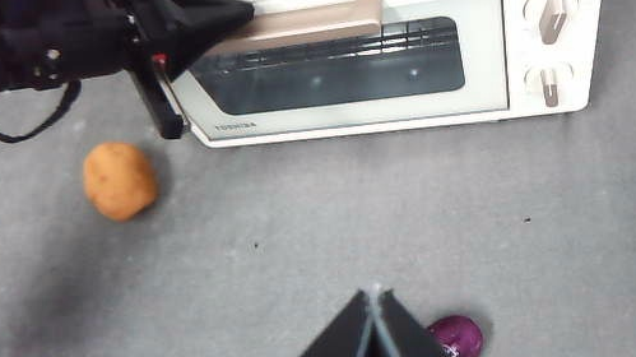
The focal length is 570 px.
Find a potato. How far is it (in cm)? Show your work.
Position in the image: (117, 174)
Opposite edges: (95, 146), (140, 210)
Span in pixels = √((140 - 95)² + (210 - 146)²) = 78 px
Physical span ≈ 7.8 cm
Depth = focal length · physical span / span in pixels = 570 · 7.8 / 78 = 57.0 cm
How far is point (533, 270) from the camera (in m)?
0.471
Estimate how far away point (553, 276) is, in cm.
46.6
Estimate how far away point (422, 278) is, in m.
0.488
